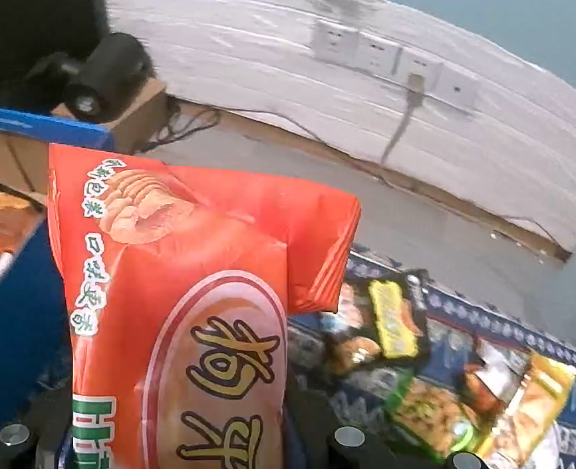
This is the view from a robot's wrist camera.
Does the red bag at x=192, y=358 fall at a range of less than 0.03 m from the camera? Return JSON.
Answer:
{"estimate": false}
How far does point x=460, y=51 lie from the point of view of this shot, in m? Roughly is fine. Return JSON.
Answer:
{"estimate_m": 0.67}
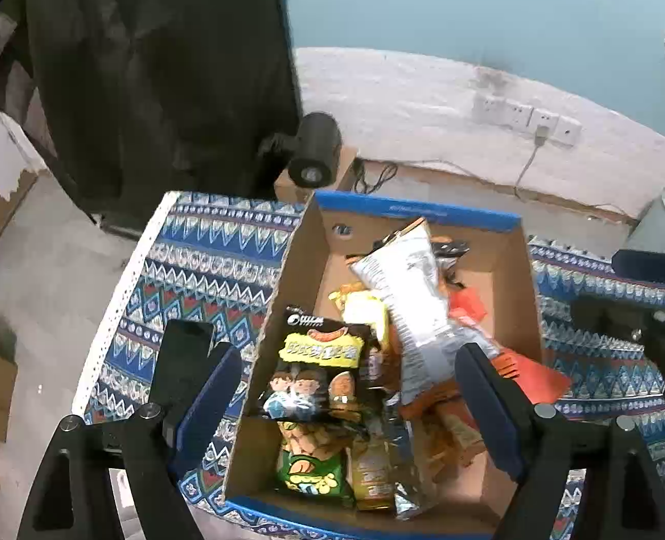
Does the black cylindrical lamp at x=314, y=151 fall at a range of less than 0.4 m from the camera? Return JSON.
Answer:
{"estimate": false}
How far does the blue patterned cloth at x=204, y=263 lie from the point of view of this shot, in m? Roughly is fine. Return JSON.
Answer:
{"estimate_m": 0.41}
